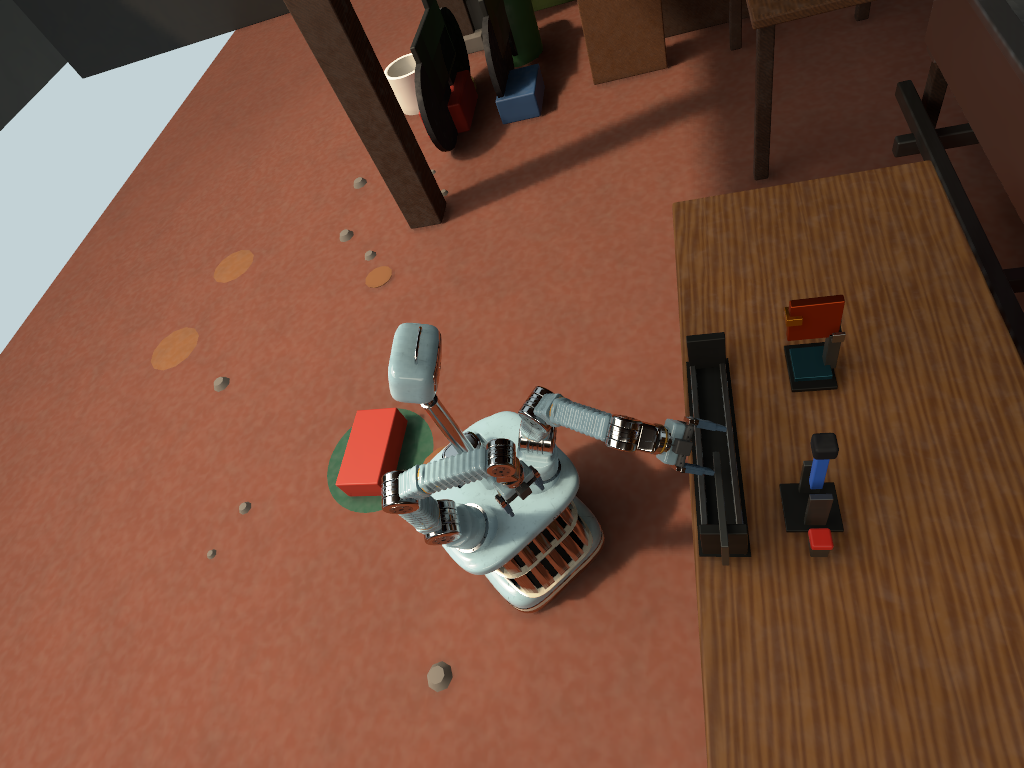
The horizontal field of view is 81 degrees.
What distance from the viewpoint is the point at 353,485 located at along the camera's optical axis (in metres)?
2.683

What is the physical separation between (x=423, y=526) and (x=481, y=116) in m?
3.566

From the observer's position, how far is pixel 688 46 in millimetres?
4103

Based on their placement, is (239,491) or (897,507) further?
(239,491)

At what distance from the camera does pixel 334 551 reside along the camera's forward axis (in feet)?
8.729

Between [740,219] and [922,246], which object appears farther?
[740,219]

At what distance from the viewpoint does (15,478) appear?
362.1 cm

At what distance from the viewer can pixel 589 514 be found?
2.241 metres

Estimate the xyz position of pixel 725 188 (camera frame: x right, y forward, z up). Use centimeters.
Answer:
(114.5, 321.9, 104.9)

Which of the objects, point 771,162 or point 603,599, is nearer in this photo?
point 603,599

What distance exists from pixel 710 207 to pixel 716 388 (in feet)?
2.461

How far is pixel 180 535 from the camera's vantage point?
2979 millimetres

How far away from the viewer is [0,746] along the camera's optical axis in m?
2.605

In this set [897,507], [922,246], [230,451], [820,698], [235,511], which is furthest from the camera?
[230,451]

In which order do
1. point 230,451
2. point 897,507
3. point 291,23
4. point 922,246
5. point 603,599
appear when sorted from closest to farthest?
point 897,507 → point 922,246 → point 603,599 → point 230,451 → point 291,23

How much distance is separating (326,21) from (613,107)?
75.38 inches

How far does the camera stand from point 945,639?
47.14 inches

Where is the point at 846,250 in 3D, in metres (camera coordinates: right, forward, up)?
(1.003, 1.800, 0.400)

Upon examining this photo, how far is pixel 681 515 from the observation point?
2291 millimetres

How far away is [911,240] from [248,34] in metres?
7.666

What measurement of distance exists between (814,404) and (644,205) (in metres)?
2.061

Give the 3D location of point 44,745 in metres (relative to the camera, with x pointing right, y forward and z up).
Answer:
(-1.982, 2.544, -1.532)

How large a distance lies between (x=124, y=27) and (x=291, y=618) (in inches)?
319.98
